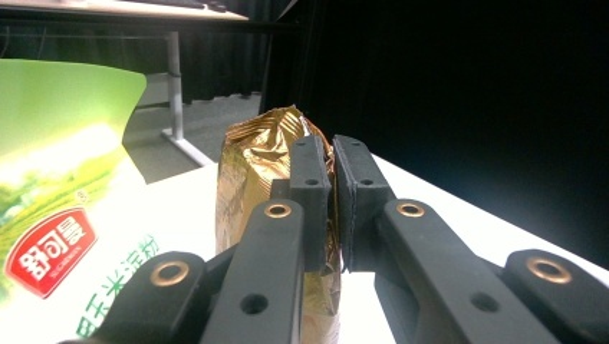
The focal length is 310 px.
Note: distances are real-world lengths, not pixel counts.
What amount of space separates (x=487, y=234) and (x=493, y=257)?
45 mm

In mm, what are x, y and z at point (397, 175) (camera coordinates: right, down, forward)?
(145, 5, 488)

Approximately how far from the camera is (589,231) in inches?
28.58

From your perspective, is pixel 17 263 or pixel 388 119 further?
pixel 388 119

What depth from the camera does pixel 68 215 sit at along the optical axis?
0.378ft

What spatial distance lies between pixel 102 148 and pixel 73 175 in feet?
0.069

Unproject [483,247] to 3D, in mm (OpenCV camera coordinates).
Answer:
(211, 89, 366)

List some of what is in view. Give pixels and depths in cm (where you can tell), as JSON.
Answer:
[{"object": "gold foil pouch", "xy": [246, 185]}, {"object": "green-and-white packet", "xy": [63, 208], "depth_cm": 11.5}]

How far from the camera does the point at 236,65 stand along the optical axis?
2361 millimetres

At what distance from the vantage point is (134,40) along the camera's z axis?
5.563 ft

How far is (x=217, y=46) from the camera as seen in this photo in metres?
2.180

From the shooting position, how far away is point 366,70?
1088mm

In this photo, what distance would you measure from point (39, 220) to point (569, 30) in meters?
0.964

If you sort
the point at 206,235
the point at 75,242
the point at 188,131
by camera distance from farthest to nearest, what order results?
the point at 188,131 > the point at 206,235 > the point at 75,242

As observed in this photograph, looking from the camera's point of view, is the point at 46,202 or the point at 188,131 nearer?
the point at 46,202

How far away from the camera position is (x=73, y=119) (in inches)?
5.11

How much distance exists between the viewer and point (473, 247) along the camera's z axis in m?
0.363

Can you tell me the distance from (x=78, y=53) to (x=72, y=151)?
6.169ft
